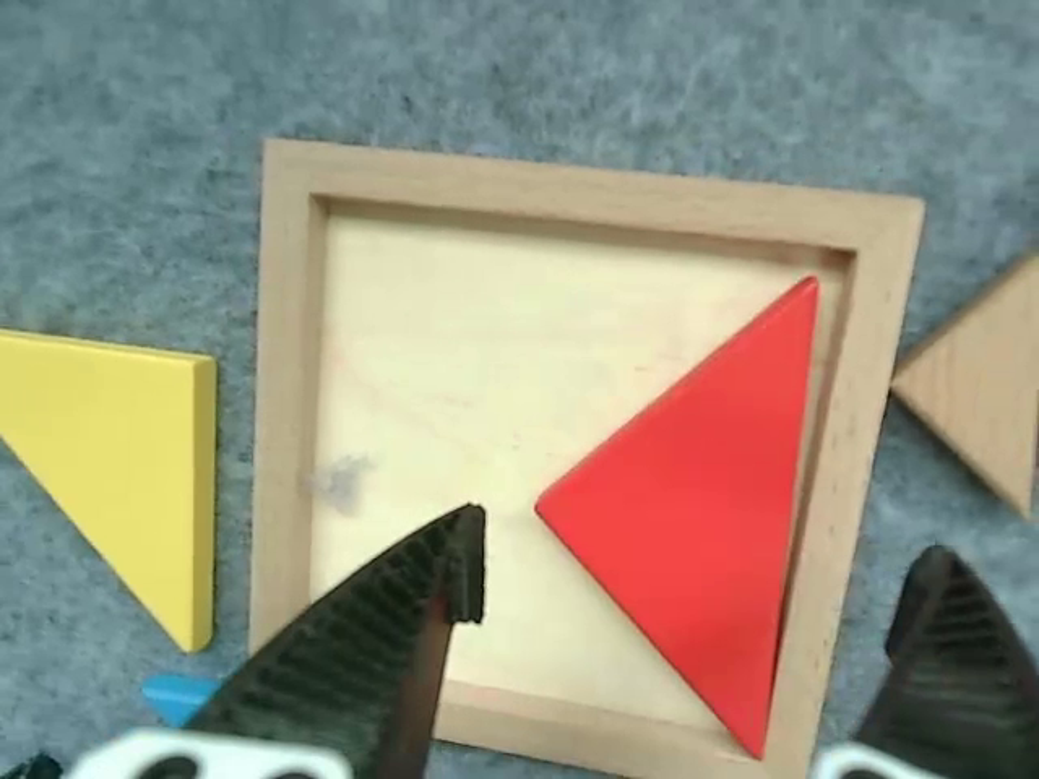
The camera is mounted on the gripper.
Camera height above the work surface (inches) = 6
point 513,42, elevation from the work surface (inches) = 0
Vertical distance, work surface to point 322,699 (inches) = 3
